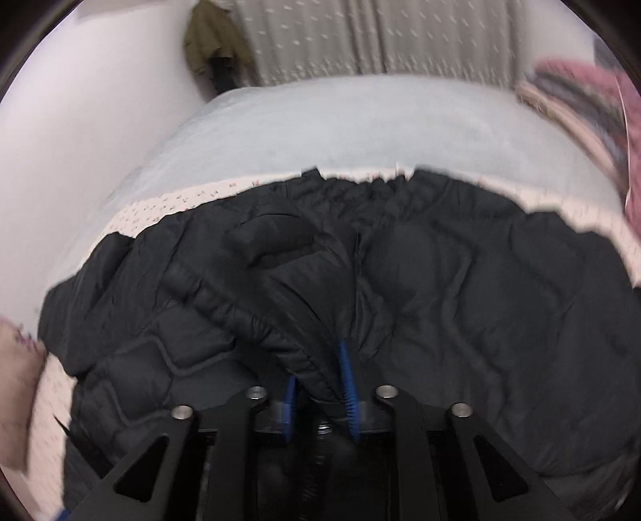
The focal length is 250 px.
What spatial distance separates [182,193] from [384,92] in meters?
0.501

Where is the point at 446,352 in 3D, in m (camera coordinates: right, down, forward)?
(0.069, 0.038, 0.121)

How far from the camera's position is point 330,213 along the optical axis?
0.654 ft

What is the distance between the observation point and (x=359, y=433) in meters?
0.064

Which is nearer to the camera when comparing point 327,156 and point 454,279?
point 454,279

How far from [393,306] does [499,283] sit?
0.078 metres

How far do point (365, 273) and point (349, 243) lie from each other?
25 mm

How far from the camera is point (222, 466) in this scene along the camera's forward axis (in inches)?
1.74

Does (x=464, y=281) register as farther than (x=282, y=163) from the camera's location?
No

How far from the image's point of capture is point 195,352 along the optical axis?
0.444ft

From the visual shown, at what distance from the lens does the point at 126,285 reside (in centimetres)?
19.1

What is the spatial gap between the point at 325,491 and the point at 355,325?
93mm

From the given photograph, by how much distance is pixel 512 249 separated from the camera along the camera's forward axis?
0.151 meters

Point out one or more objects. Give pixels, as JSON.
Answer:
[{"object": "black sleeve", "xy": [280, 289]}]

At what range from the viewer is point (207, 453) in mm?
60

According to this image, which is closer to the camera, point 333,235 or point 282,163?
point 333,235

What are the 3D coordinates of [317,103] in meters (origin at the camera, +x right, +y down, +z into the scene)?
(-0.012, -0.395, 0.439)

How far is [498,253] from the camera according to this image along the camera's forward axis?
0.151 meters
